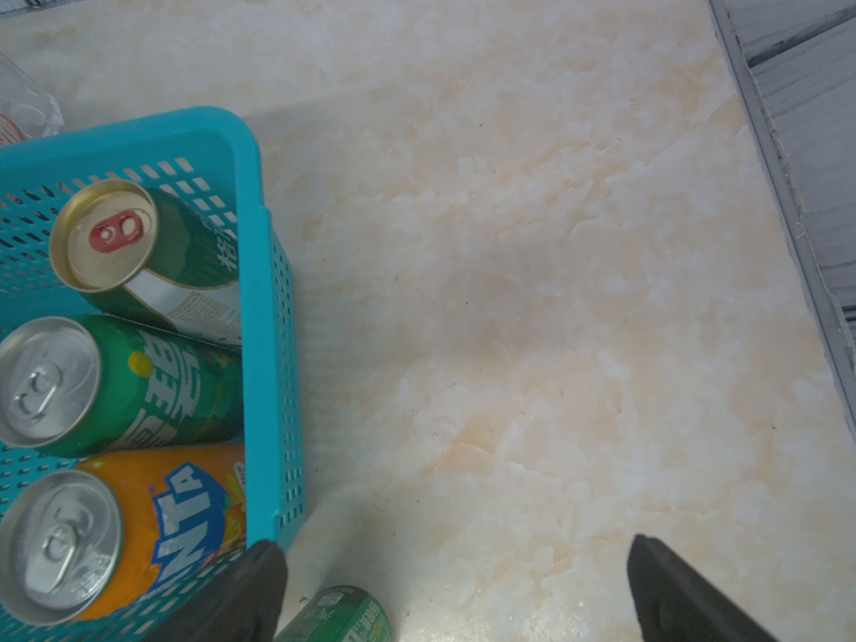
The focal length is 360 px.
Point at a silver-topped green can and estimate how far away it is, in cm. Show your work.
Position in the image: (142, 253)
Edges: (136, 321), (173, 196)
Size in pixels = √((173 − 136)² + (321 − 196)²) = 130 px
Actual size ≈ 6.1 cm
Depth = focal length × actual size ÷ size in pixels = 360 × 6.1 ÷ 130 = 16.9 cm
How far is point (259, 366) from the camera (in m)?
0.166
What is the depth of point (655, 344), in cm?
25.8
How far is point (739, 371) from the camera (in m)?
0.251
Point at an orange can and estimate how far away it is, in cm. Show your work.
Position in the image: (114, 528)
Edges: (95, 457), (150, 597)
Size in pixels = √((150 − 95)² + (597 − 457)²) = 150 px
Actual size ≈ 6.2 cm
Depth = focal length × actual size ÷ size in pixels = 360 × 6.2 ÷ 150 = 14.9 cm
